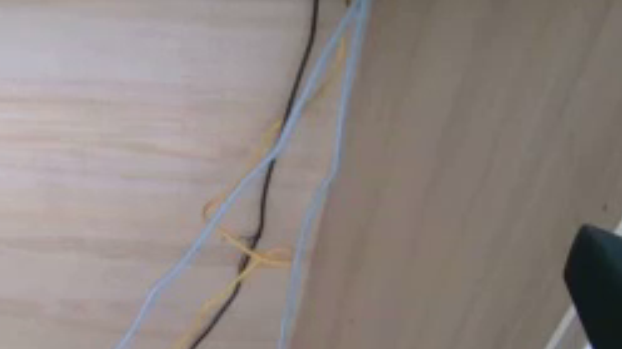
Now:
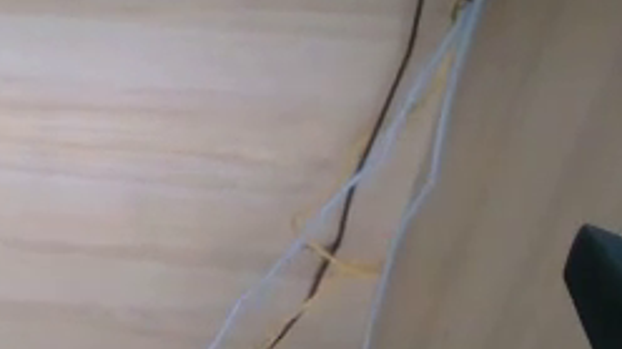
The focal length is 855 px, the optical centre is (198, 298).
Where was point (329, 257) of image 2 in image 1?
[244, 247]
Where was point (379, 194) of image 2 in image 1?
[292, 182]
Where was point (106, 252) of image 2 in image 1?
[29, 244]
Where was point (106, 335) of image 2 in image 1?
[37, 327]
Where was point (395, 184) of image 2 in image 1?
[310, 173]
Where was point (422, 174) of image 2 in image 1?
[334, 162]
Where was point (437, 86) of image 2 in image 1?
[342, 73]
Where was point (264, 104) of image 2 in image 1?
[173, 93]
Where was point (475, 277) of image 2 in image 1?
[373, 264]
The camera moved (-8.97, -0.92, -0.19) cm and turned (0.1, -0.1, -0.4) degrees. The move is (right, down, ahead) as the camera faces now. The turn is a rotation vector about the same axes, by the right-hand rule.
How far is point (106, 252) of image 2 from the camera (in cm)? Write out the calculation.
Same point in image 1: (29, 244)
Lens distortion: small
Corrected for the turn = (29, 244) rotated by (-0.1, 0.1, 0.4) degrees = (31, 244)
Shift in x = 31 − 106 = -75 px
Pixels from centre = 31 − 198 = -167 px
Depth = (focal length × move right − pixels from centre × move ahead) / shift = (855 × (-8.97) − (-167) × (-0.19)) / (-75) = (-7669.35 − 31.73) / (-75) = -7701.08 / (-75) = 102.7 cm
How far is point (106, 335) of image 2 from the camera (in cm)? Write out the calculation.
Same point in image 1: (37, 327)
Lens distortion: small
Corrected for the turn = (37, 327) rotated by (-0.1, 0.1, 0.4) degrees = (38, 327)
Shift in x = 38 − 106 = -68 px
Pixels from centre = 38 − 198 = -160 px
Depth = (focal length × move right − pixels from centre × move ahead) / shift = (855 × (-8.97) − (-160) × (-0.19)) / (-68) = (-7669.35 − 30.4) / (-68) = -7699.75 / (-68) = 113.2 cm
